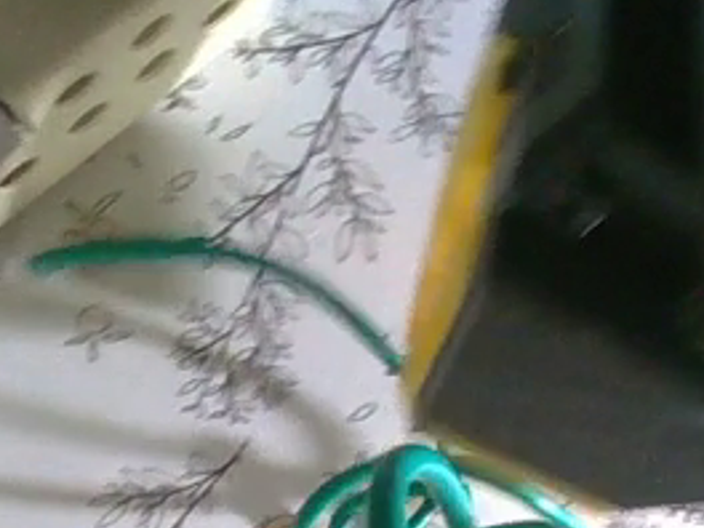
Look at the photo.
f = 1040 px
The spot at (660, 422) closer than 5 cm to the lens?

no

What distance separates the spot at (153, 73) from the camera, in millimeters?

approx. 162 mm

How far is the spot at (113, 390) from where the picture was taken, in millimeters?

approx. 190 mm

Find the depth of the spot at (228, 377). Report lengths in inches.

approx. 7.6 in

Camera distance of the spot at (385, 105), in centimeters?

approx. 20.5 cm

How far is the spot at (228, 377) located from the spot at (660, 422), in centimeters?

approx. 9.5 cm

